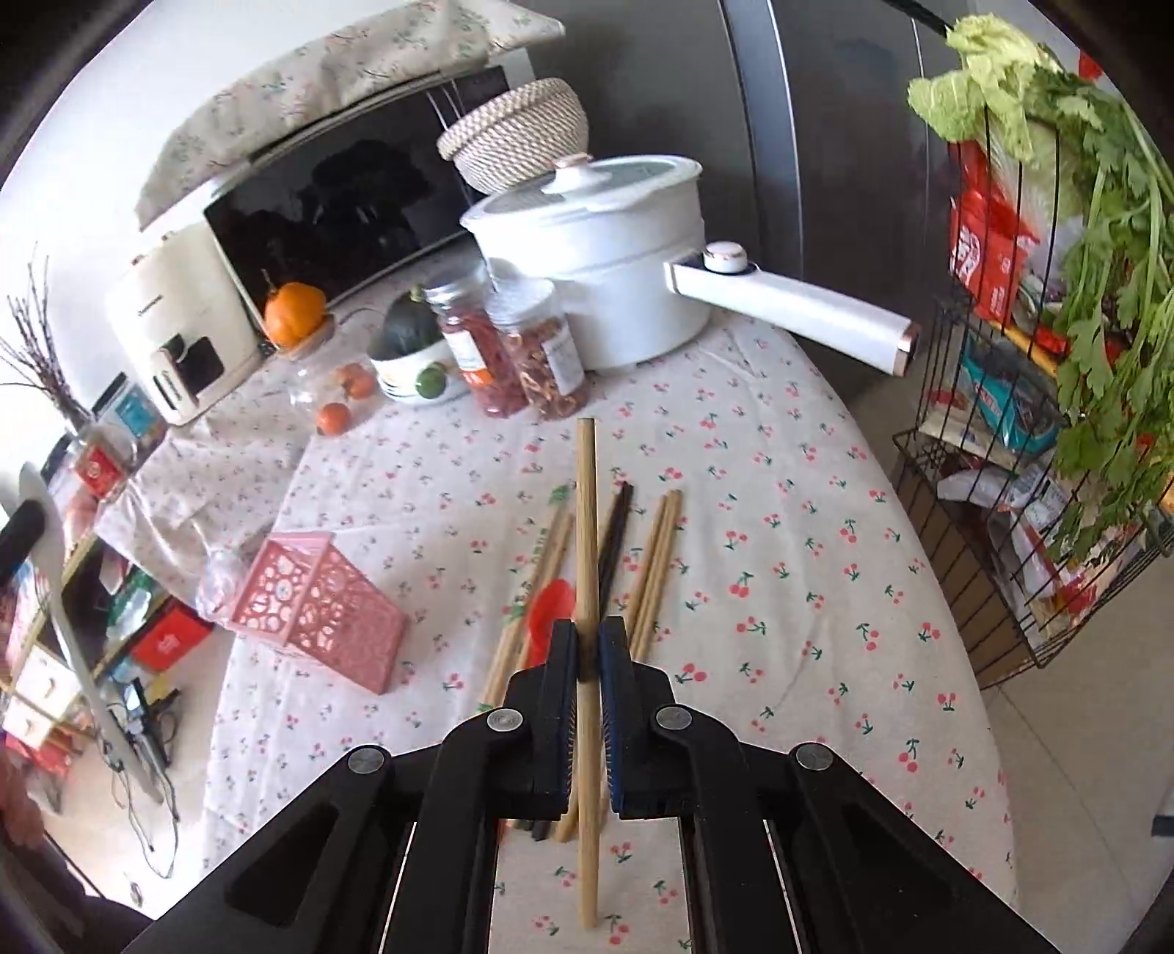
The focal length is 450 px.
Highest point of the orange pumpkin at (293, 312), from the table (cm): 19.2
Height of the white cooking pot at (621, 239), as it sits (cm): 18.3
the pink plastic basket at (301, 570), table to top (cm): 9.8
